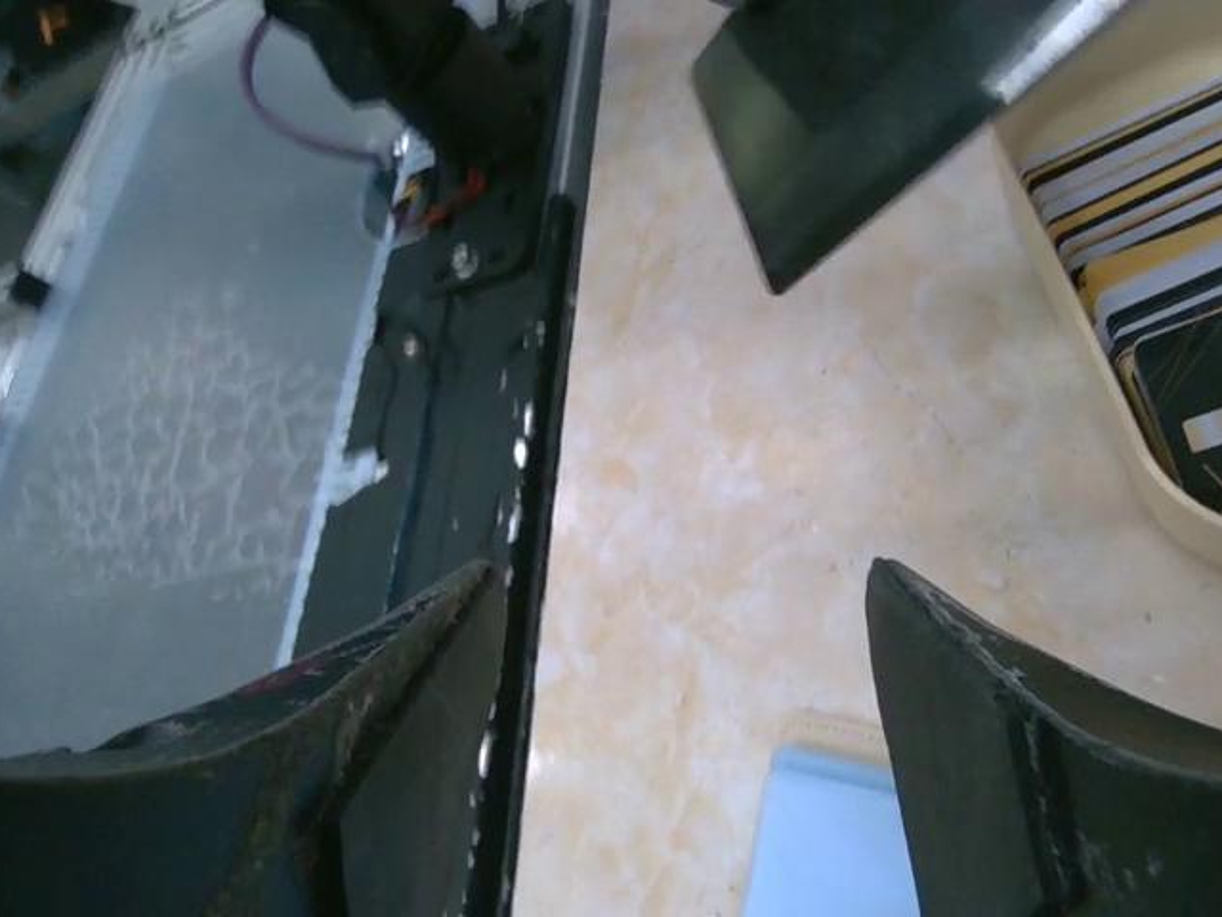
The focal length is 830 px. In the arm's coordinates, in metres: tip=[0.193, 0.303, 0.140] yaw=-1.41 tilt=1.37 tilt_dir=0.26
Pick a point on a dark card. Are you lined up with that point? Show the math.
Dark card: at (854, 98)
Spot straight below the gripper: (876, 704)
Error right in the picture ≈ 0.046 m (measured in the arm's xy plane; from this camera angle, the point appears left of the landing spot)
Error up in the picture ≈ 0.067 m
Picture right, in the arm's axes = (cos(yaw), sin(yaw)) = (cos(-1.41), sin(-1.41)) = (0.160, -0.987)
Picture up, in the arm's axes = (-sin(yaw), cos(yaw)) = (0.987, 0.160)
Move = error right × picture right + error up × picture up = 0.046 × (0.160, -0.987) + 0.067 × (0.987, 0.160) = (0.073, -0.035) m
Goal = tip + move = (0.193, 0.303) + (0.073, -0.035) = (0.266, 0.268) m
Distance to move = √(0.073² + (-0.035)²) = 0.081 m
Lined up (within 0.02 m)? 0.081 ≥ 0.02, so no
